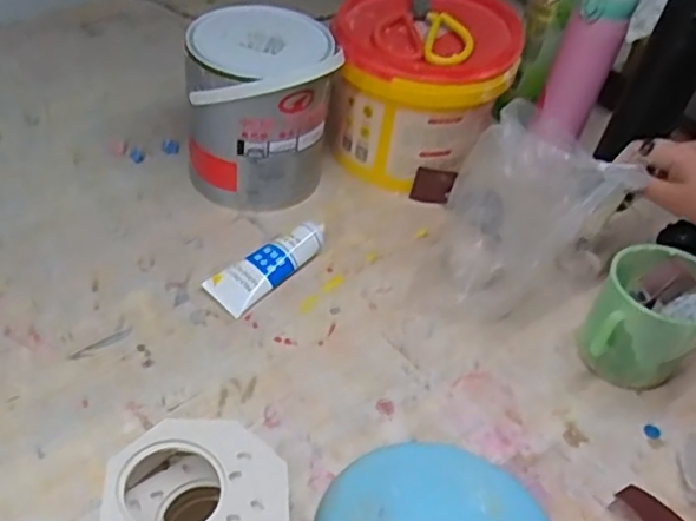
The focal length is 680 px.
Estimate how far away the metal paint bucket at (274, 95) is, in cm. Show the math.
Opposite edges: (261, 4), (261, 210)
True size ≈ 23.4 cm
Size in pixels = 210 - 4 = 206 px
Distance from the camera = focal length * true size / size in pixels = 680 * 23.4 / 206 = 77.2 cm
